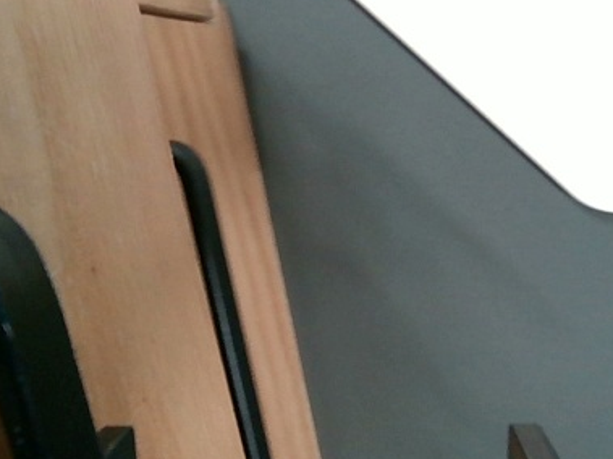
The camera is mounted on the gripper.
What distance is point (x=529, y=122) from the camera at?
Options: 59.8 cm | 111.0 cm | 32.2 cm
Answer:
32.2 cm
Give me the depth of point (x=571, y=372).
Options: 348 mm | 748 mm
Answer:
348 mm
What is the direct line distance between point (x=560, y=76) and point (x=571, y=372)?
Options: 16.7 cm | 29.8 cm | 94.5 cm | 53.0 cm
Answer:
16.7 cm
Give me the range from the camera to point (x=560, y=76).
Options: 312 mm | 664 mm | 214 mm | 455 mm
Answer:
312 mm
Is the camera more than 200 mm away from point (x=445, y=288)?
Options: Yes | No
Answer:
Yes
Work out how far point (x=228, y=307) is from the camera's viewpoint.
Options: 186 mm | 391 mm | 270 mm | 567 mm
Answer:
270 mm
